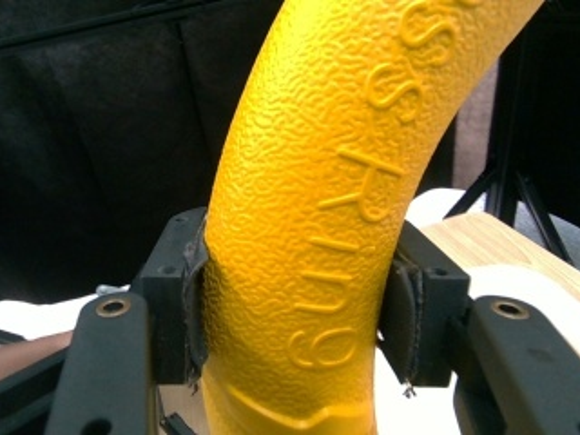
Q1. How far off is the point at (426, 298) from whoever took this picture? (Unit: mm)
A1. The depth is 75 mm.

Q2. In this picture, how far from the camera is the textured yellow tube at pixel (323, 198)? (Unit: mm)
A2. Roughly 71 mm.

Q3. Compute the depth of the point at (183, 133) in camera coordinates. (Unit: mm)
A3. Depth: 1232 mm.

